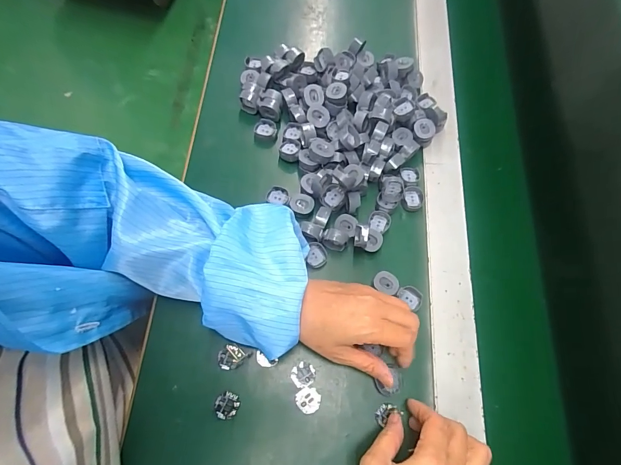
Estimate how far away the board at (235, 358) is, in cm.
35.7
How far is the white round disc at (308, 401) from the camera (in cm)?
34.7
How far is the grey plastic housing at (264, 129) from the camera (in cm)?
45.6
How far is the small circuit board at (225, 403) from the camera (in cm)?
34.1
